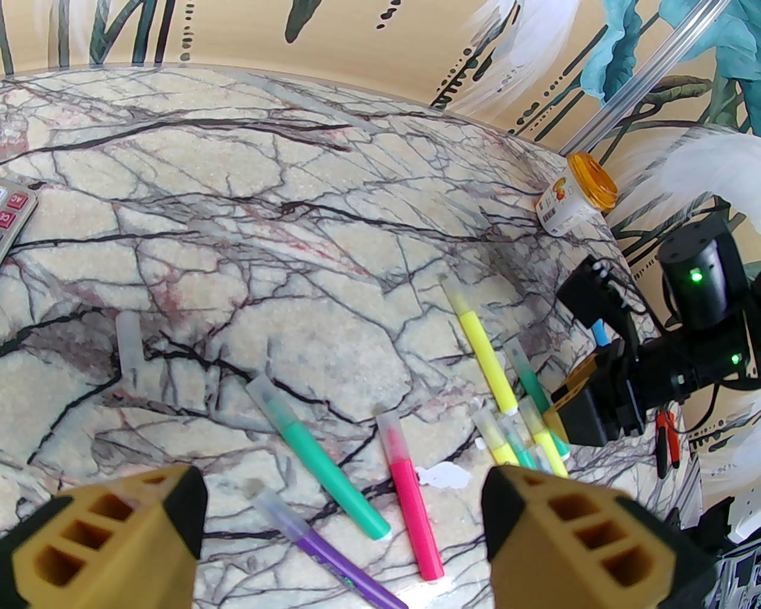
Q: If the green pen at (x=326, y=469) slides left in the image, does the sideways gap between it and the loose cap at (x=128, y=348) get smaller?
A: yes
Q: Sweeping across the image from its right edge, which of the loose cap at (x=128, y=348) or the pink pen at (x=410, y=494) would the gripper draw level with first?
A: the pink pen
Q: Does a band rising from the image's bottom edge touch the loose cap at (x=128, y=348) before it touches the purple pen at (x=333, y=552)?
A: no
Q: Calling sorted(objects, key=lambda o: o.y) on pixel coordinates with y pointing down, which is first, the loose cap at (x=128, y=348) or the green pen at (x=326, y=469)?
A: the loose cap
